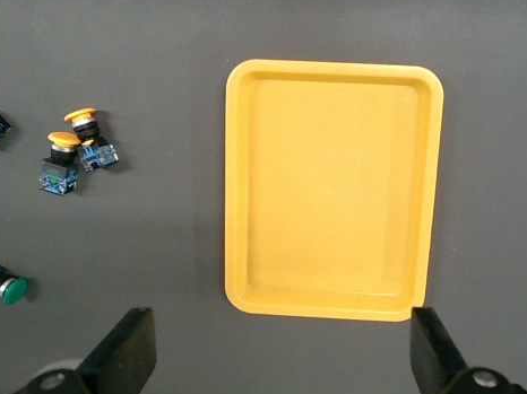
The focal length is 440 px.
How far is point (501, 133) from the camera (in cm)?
56.1
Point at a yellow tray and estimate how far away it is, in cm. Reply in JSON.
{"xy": [334, 143], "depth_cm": 57.2}
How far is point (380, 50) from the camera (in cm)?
55.1
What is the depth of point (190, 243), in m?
0.609
